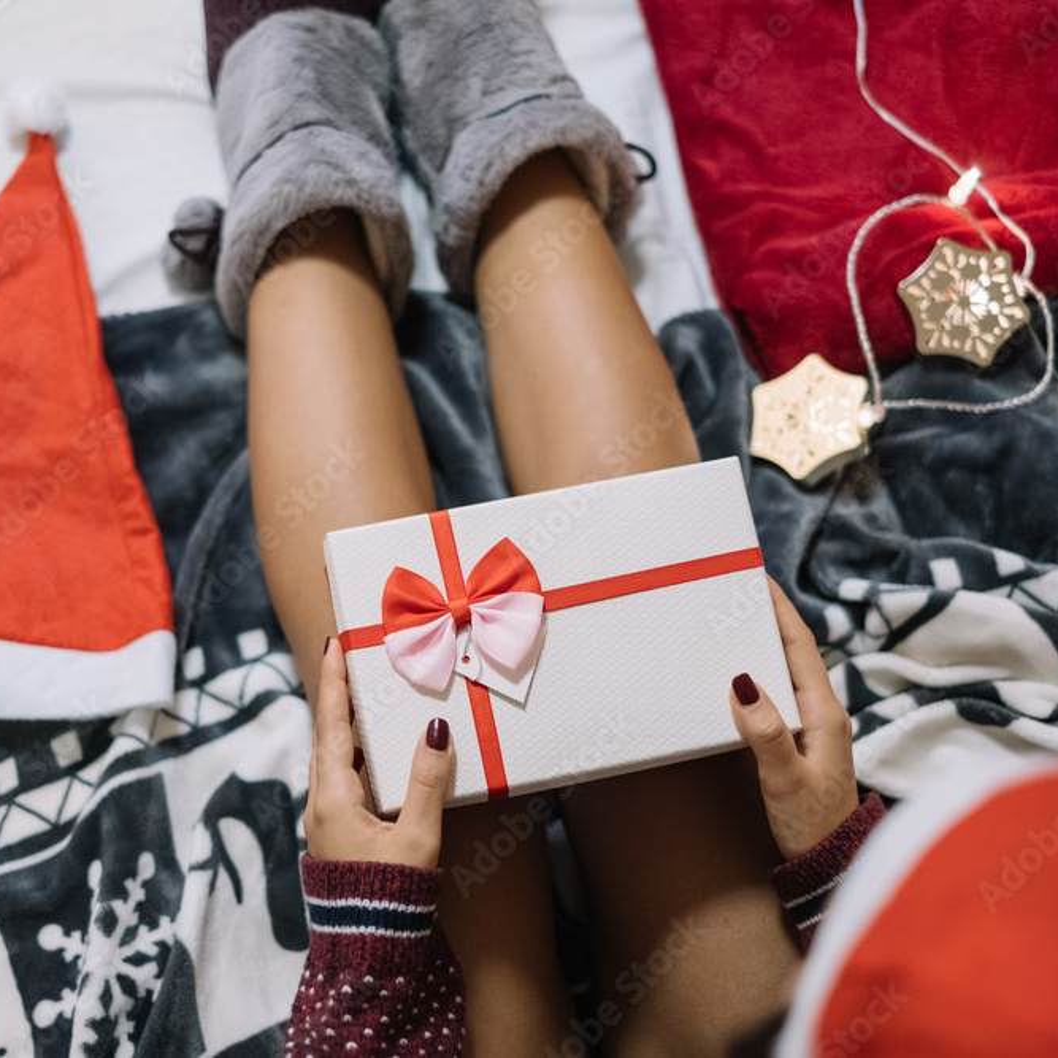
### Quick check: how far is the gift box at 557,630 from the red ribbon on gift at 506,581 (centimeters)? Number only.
3.7

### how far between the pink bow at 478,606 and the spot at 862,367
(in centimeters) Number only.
35.8

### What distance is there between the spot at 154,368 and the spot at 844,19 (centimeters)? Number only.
54.9

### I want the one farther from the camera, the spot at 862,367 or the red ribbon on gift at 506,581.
spot at 862,367

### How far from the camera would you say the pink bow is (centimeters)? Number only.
53.5

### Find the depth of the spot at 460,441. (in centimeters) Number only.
73.7

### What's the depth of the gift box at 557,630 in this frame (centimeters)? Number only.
54.4

